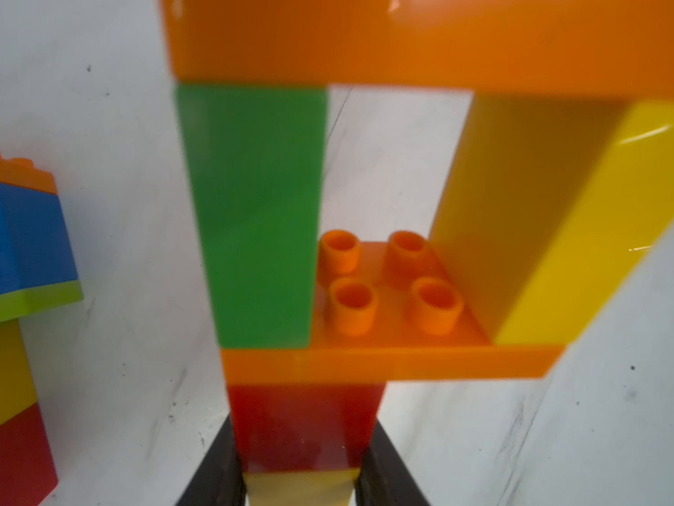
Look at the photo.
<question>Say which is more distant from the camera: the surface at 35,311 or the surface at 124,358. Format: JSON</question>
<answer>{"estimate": "surface at 124,358"}</answer>
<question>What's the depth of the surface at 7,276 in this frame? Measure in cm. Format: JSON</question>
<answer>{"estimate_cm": 9.9}</answer>
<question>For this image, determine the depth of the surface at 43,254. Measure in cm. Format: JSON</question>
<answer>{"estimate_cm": 11.3}</answer>
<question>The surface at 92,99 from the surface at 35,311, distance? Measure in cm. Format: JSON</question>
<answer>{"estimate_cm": 9.2}</answer>
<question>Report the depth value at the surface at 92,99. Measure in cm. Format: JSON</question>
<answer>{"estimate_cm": 12.9}</answer>
